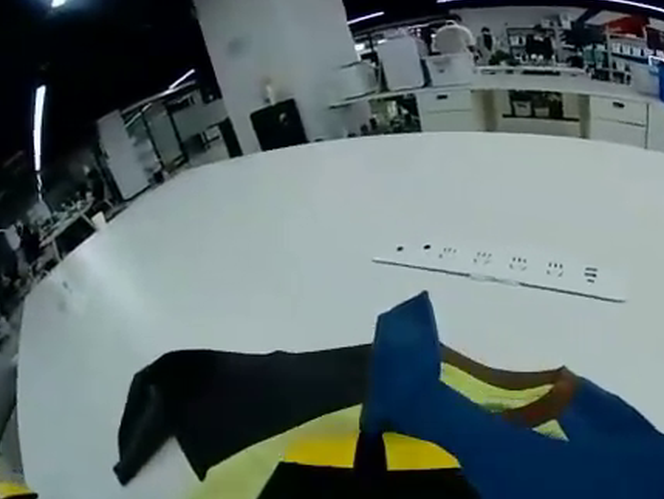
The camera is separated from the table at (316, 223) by 0.53 metres.
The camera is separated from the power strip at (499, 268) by 0.32 metres.
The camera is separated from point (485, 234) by 0.37 metres.
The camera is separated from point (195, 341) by 0.37 metres.
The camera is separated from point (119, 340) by 0.43 metres.
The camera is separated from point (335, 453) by 0.08 metres.
